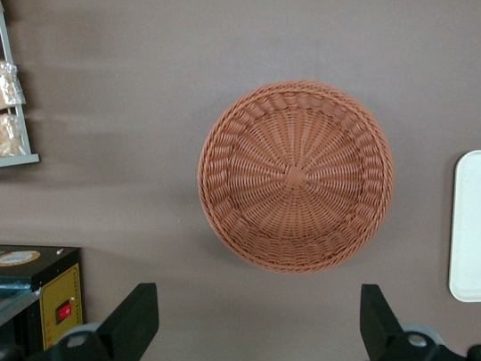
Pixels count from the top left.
the empty basket located at column 295, row 176 depth from viewpoint - 0.557 meters.
sideways move to the empty basket located at column 295, row 176 - Right: 0.027 meters.
